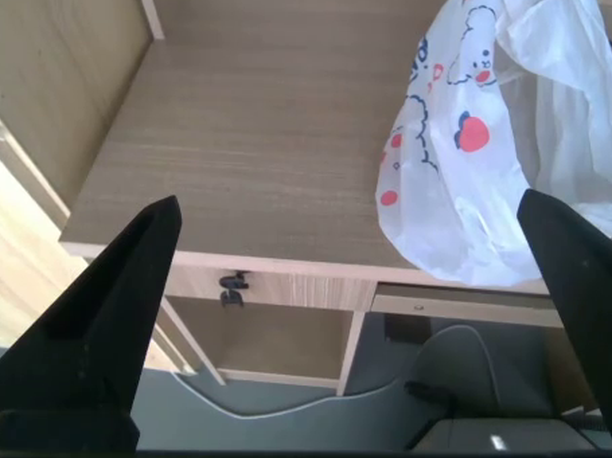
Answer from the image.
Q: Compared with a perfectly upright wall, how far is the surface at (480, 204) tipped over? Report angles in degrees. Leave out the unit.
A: 26
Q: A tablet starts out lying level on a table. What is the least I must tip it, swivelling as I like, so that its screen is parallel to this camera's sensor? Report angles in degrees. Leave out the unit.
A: 33
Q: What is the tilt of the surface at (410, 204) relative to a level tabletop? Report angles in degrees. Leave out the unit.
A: 50
